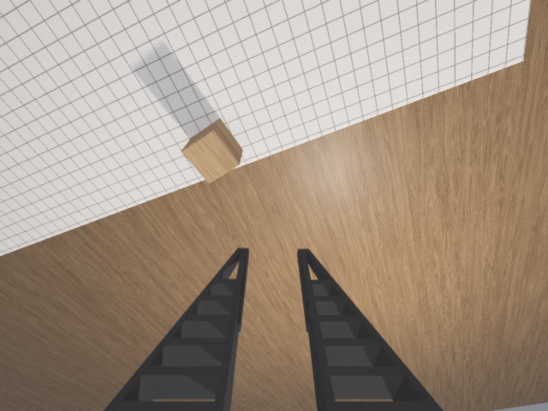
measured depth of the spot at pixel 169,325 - 206 cm
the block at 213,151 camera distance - 25 cm
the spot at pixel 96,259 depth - 165 cm
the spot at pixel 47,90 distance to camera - 25 cm
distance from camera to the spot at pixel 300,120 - 27 cm
